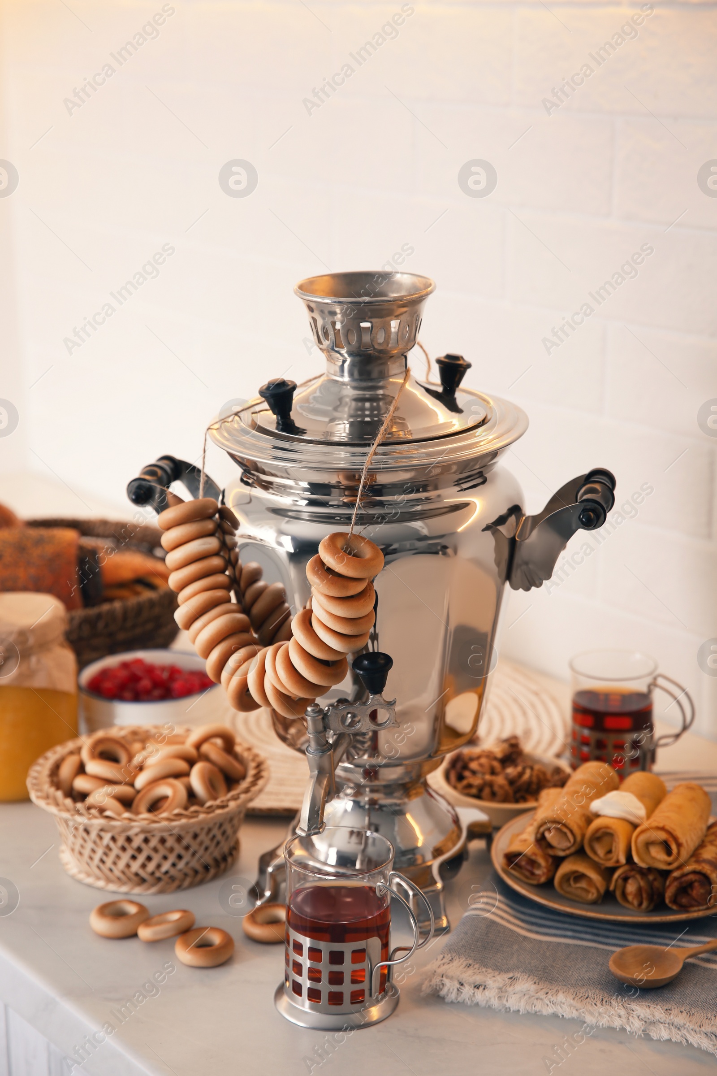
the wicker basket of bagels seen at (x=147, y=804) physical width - 18 centimeters
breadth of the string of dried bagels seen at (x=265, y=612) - 16 centimeters
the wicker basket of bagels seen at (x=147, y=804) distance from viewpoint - 135 centimeters
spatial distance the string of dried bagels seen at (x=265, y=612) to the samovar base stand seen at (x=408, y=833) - 21 centimeters
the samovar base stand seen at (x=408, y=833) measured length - 18 centimeters
